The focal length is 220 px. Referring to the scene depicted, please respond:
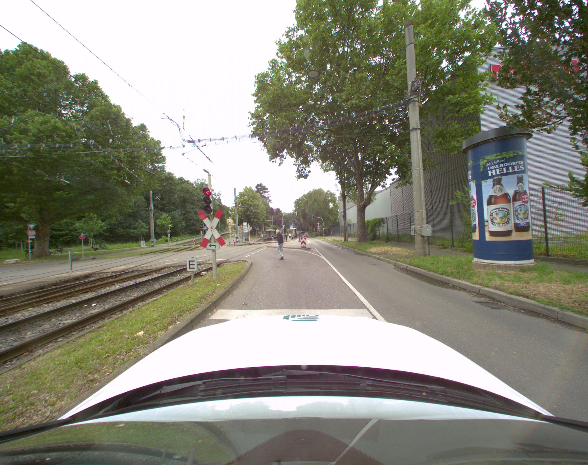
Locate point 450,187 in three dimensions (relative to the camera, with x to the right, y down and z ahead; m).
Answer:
(12.03, -3.39, 17.35)

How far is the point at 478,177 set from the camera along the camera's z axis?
6.85m

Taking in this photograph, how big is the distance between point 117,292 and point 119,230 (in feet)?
178

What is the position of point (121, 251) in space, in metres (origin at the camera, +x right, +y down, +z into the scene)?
(-27.06, 3.07, 33.68)

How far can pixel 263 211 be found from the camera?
232 ft

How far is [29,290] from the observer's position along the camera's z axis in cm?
812

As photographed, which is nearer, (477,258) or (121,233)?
(477,258)

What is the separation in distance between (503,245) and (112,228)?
63107mm

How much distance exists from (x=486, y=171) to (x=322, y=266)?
6.65 m

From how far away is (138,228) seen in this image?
46637mm

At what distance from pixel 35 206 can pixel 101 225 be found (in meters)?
20.2

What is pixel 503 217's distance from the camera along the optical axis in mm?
6420

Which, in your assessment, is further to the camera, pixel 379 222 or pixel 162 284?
pixel 379 222

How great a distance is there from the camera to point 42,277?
11.2 metres

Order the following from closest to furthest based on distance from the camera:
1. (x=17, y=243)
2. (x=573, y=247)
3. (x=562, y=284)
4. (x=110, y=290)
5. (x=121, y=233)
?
1. (x=562, y=284)
2. (x=110, y=290)
3. (x=573, y=247)
4. (x=17, y=243)
5. (x=121, y=233)

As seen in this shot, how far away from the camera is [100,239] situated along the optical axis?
47494 mm

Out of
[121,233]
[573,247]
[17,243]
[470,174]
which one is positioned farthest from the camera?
[121,233]

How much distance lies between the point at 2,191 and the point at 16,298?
73.2 ft

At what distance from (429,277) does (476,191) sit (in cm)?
307

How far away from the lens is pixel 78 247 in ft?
125

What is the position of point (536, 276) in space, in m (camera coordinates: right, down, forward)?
(5.99, 1.11, 5.52)

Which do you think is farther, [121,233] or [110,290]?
[121,233]

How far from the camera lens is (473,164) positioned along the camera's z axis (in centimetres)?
702
